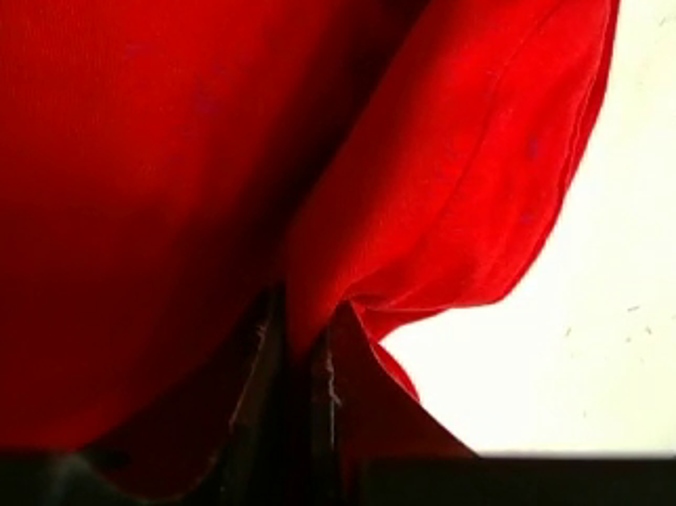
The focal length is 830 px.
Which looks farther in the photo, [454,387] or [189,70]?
[454,387]

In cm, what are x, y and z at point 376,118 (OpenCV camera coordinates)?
(0.7, -2.6, 15.7)

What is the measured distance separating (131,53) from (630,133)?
231mm

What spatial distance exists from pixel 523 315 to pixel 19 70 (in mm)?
238

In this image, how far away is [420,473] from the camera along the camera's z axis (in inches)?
1.34

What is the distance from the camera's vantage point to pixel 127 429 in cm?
8.5

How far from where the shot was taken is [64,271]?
0.491ft

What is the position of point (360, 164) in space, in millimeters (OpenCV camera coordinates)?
(4, -17, 155)

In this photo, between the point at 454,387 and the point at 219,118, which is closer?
the point at 219,118

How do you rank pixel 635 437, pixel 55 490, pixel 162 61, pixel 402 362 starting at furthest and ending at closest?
pixel 635 437, pixel 402 362, pixel 162 61, pixel 55 490

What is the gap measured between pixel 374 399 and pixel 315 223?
0.061 metres

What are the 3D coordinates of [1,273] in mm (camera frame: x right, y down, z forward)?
(-58, 4, 141)

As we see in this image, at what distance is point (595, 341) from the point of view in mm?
394

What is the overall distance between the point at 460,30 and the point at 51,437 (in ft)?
0.370

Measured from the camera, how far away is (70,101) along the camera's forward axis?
0.440ft

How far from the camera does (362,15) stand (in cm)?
17.0

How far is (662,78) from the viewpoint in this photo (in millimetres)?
314

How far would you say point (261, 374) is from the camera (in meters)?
0.104

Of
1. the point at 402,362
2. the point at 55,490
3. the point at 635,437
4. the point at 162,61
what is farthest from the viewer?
the point at 635,437

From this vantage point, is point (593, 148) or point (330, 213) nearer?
point (330, 213)

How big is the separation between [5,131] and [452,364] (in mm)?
201

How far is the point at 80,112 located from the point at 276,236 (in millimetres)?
57

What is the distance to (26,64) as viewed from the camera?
0.413 feet
